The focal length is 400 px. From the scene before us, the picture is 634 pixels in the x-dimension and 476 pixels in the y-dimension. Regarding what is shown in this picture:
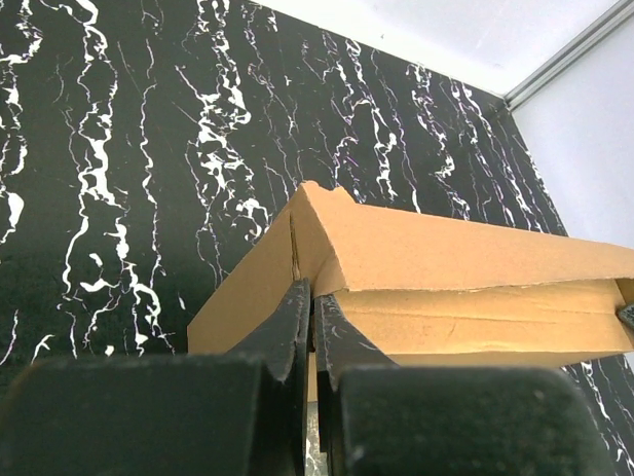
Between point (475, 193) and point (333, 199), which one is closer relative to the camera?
point (333, 199)

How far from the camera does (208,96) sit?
0.42 m

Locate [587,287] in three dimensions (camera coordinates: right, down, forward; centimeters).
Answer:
(18.0, 3.3, 26.2)

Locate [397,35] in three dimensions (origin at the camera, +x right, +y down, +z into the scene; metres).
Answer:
(0.131, -0.330, 0.653)

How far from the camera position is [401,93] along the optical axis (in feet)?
2.00

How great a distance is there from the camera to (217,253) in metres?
0.34

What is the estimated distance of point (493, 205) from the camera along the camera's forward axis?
1.968ft

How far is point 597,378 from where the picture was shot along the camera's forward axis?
0.53 metres

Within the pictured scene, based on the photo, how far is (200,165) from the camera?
0.37 meters

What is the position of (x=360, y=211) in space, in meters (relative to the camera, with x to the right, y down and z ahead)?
(0.018, -0.011, 0.167)

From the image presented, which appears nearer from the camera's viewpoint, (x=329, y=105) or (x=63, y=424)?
(x=63, y=424)

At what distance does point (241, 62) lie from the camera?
1.526 feet

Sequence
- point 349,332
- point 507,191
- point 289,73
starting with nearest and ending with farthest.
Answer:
point 349,332
point 289,73
point 507,191

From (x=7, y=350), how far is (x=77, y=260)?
7.0 cm

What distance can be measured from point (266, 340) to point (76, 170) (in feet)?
0.97

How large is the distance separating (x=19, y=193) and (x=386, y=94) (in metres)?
0.47

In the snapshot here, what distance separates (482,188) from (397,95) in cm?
19.1

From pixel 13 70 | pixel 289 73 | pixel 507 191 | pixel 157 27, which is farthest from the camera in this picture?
pixel 507 191

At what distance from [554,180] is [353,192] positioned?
50.8cm

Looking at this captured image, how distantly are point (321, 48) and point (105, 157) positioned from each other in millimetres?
348

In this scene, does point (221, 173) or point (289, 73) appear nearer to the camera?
point (221, 173)

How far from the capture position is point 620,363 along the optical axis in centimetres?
57.8

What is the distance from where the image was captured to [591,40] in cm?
71.5
